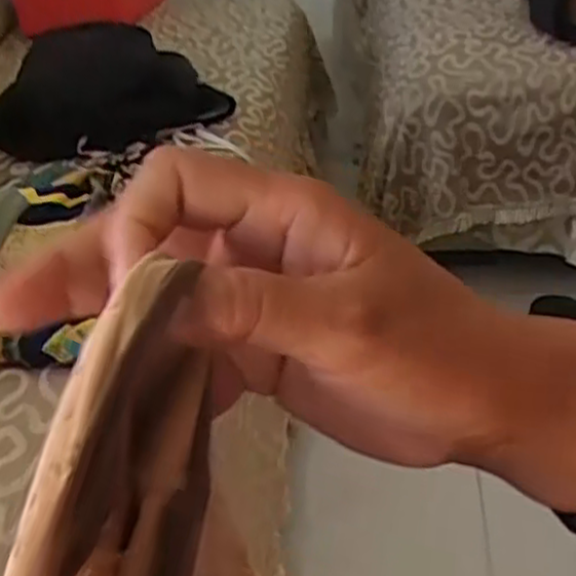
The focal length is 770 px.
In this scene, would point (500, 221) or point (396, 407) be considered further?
point (500, 221)

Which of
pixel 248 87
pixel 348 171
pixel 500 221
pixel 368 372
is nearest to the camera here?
pixel 368 372

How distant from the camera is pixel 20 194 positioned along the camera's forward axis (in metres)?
0.683

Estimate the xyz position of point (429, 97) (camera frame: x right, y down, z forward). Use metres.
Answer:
(0.191, -0.258, 1.047)

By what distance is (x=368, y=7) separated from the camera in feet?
4.840

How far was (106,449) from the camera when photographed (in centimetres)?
17.1

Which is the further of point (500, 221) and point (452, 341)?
point (500, 221)

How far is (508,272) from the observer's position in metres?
1.202

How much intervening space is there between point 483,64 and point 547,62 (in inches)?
3.19

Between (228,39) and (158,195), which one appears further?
(228,39)

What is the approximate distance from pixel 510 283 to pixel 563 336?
3.211 feet

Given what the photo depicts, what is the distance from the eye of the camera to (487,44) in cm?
103.2

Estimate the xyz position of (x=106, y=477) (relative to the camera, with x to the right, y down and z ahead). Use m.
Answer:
(-0.041, 0.043, 0.173)

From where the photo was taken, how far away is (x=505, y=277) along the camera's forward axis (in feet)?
3.923

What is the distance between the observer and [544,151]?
105.7cm

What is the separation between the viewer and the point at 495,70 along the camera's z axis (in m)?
1.012

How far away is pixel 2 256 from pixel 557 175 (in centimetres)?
76.4

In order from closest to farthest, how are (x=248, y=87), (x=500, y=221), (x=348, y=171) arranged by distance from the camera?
(x=248, y=87) → (x=500, y=221) → (x=348, y=171)

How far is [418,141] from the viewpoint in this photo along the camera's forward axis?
1.090m

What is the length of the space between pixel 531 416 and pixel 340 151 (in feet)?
4.714

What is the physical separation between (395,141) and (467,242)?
0.220m

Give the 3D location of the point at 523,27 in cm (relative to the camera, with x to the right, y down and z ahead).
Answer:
(31.8, -35.3, 105.3)

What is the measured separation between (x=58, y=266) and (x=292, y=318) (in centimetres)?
7.4
